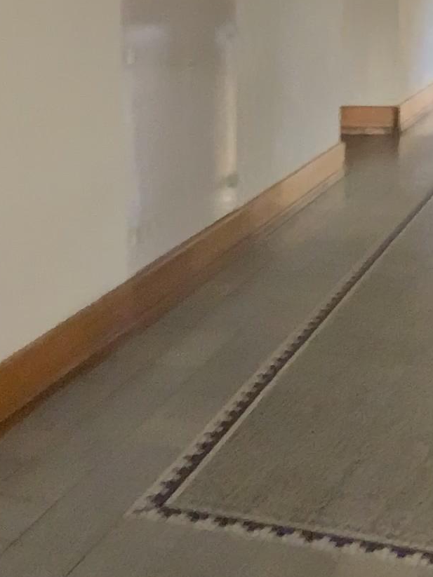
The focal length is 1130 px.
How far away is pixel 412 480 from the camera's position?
3.26 m

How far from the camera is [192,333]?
176 inches

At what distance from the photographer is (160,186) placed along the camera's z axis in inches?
182

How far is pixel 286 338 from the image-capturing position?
437cm

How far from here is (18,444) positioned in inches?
139

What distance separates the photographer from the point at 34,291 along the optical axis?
12.4ft

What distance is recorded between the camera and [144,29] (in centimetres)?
427

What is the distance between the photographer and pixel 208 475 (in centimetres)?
331

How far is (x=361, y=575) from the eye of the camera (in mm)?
2809
